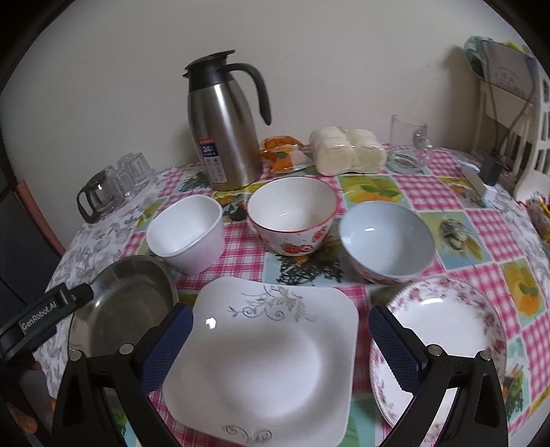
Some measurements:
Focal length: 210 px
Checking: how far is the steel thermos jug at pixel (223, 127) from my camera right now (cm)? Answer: around 32.4 cm
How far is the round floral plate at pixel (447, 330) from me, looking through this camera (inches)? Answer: around 6.3 in
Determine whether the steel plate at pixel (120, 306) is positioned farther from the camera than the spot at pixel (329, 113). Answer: nope
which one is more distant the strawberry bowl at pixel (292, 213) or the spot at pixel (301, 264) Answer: the strawberry bowl at pixel (292, 213)
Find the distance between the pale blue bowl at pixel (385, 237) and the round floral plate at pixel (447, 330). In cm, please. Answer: around 14.1 cm
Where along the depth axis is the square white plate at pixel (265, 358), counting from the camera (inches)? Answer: around 7.3 in
